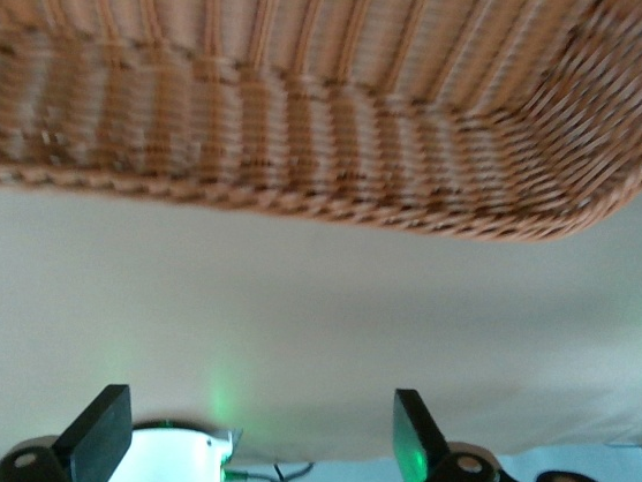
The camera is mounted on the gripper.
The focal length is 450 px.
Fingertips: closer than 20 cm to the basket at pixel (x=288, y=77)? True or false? True
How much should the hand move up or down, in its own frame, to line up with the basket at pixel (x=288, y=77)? Up by 13.3 cm
